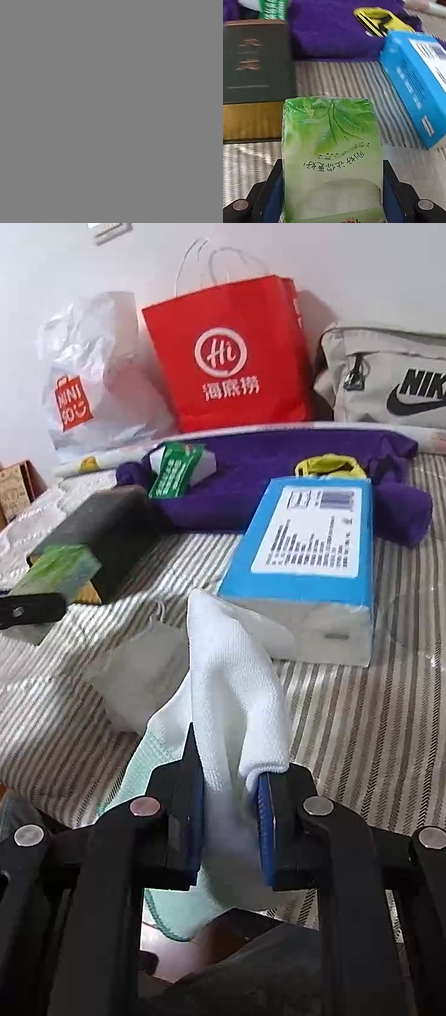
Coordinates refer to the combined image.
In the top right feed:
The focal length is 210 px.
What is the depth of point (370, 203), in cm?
10.2
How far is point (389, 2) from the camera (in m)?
0.395
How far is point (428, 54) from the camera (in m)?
0.243
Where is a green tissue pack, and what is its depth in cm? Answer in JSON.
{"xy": [332, 168], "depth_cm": 10.4}
